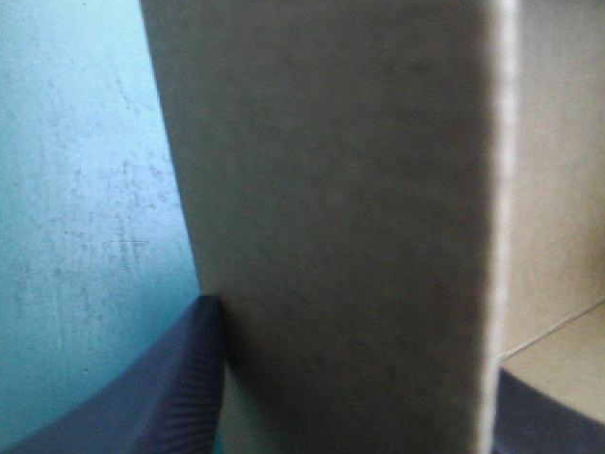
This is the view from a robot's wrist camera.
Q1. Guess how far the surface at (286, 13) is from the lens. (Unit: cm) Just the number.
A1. 6.1

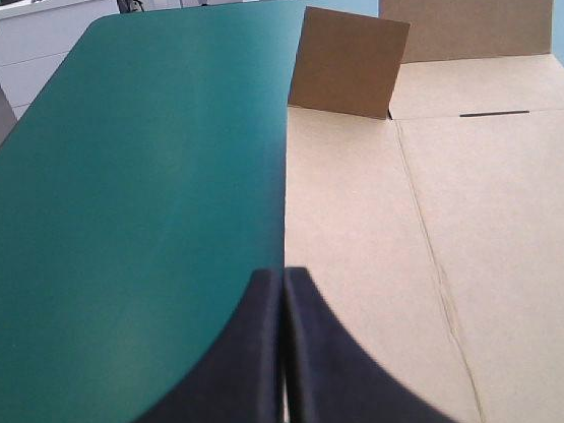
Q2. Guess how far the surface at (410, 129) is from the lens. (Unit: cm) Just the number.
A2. 44.5

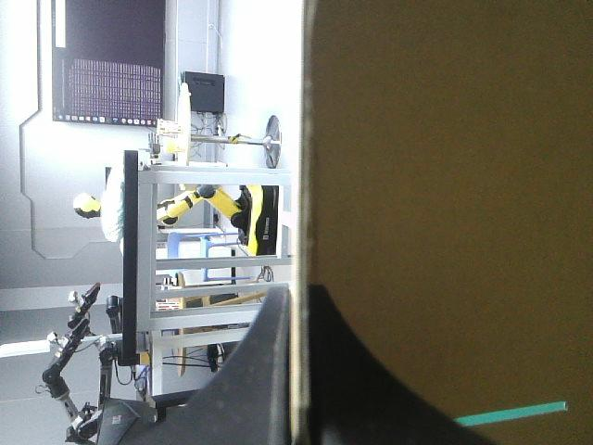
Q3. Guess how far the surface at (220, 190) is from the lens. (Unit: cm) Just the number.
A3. 351.9

